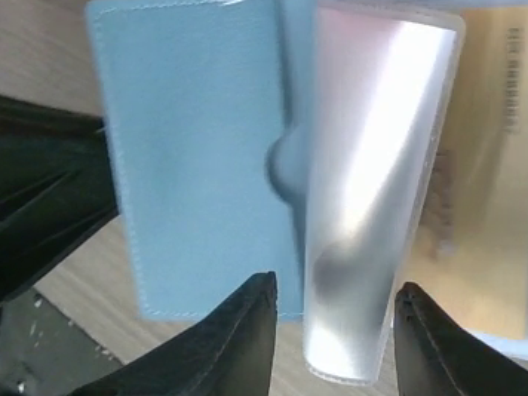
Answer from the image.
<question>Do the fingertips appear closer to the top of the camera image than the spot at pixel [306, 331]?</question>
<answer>Yes.</answer>
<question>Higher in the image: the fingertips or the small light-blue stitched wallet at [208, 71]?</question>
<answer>In the image, the small light-blue stitched wallet at [208, 71] appears higher than the fingertips.</answer>
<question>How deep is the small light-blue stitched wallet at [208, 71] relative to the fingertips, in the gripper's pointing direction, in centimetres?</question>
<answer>Close to 5.6 centimetres.</answer>
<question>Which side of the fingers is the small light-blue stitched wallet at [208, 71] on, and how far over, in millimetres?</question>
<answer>It comes to 36 millimetres left.</answer>
